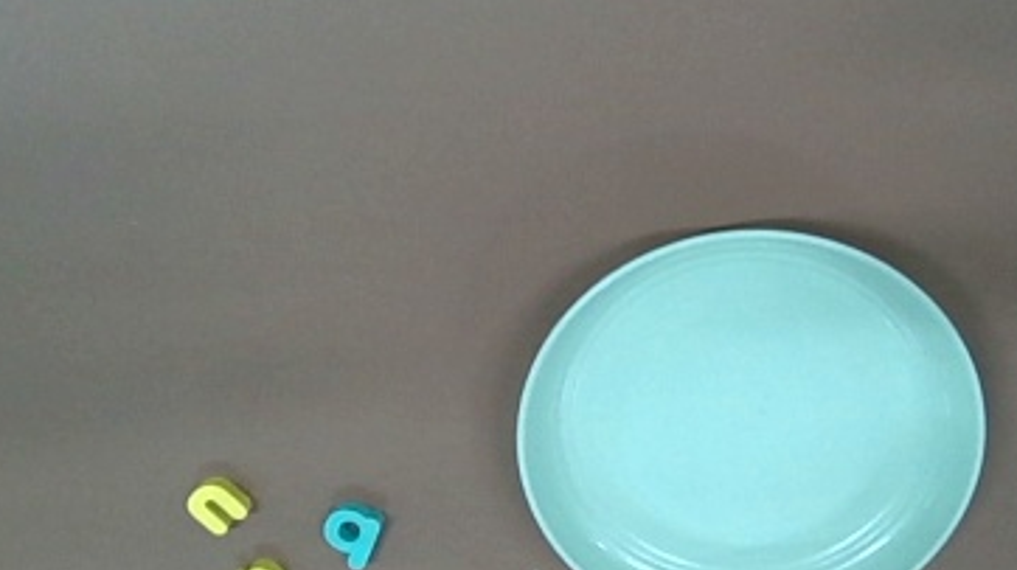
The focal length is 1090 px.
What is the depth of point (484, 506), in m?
0.509
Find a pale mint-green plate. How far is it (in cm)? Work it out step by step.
Position in the image: (751, 419)
Edge pixels: (518, 433), (984, 433)
Span in the image = 984 - 518 = 466 px
True span: about 19.7 cm
Depth = focal length * true span / span in the image = 1090 * 19.7 / 466 = 46.1 cm
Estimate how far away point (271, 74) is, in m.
0.426
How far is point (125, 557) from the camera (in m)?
0.526
